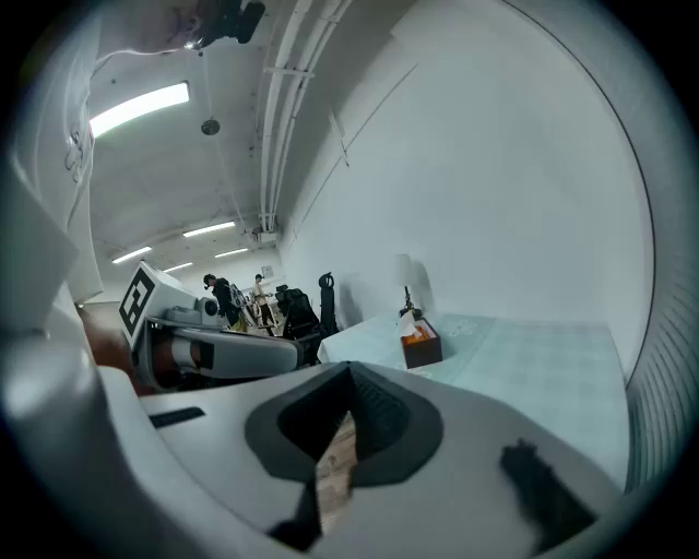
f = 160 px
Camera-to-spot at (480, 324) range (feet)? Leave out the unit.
2.0

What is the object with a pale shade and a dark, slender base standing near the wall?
It appears to be a table lamp.

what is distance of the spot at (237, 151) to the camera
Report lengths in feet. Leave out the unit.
6.5

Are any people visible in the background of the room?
Yes, in the distance.

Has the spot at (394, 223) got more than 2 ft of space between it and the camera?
Yes

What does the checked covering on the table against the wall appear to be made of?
Fabric, or something similar.

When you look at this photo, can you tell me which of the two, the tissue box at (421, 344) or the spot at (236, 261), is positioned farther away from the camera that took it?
spot at (236, 261)

